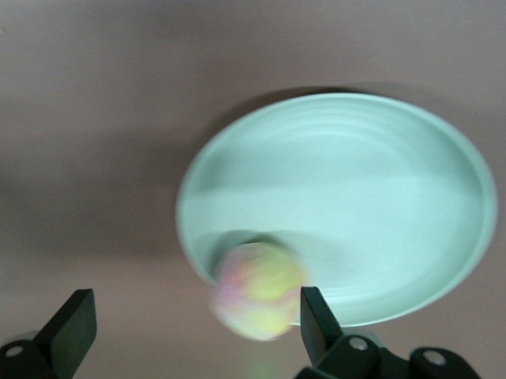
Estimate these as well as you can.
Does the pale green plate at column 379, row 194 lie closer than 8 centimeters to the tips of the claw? No
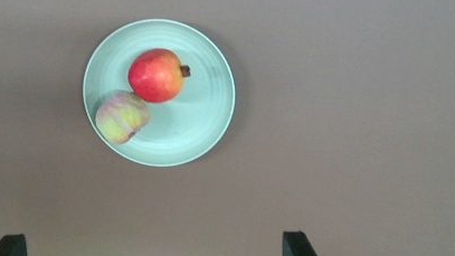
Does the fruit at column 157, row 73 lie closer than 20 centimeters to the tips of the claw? No
